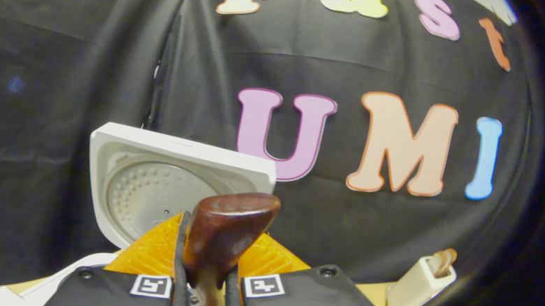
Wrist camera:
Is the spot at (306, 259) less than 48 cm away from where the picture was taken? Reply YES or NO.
NO
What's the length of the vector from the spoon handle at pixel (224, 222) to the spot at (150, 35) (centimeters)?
81.5 cm
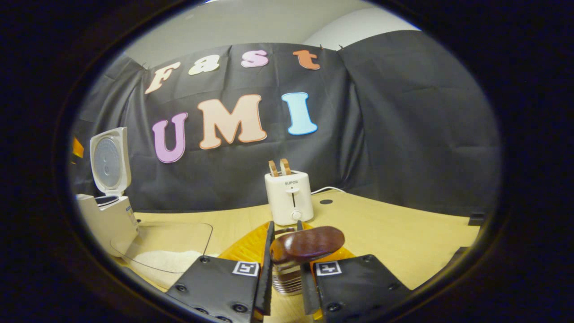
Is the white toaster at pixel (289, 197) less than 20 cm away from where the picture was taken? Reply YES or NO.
NO
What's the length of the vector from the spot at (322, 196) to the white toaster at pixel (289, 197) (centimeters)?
33.8 cm
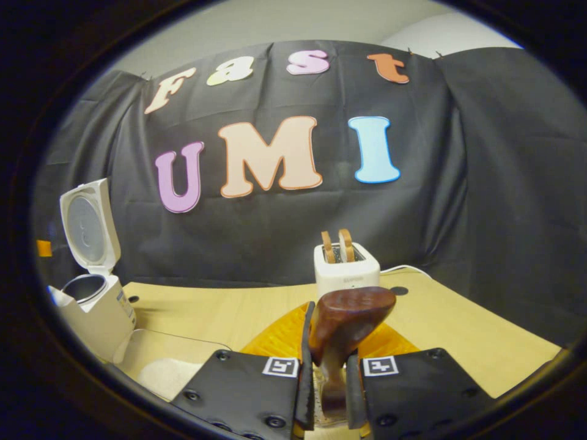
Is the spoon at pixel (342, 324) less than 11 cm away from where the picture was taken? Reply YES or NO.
YES
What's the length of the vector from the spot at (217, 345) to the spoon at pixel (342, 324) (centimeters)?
41.7 cm
